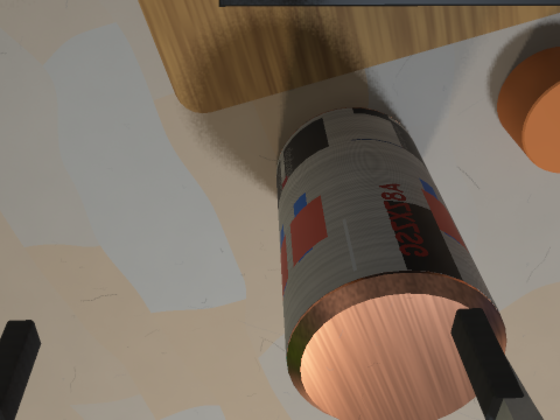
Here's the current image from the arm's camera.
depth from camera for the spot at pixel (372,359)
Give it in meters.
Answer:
0.174
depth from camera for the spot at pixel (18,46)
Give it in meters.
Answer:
0.241
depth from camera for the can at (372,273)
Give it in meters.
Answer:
0.163
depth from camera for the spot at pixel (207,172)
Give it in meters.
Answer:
0.277
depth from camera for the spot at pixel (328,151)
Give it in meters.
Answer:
0.229
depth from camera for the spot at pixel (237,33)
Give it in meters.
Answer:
0.240
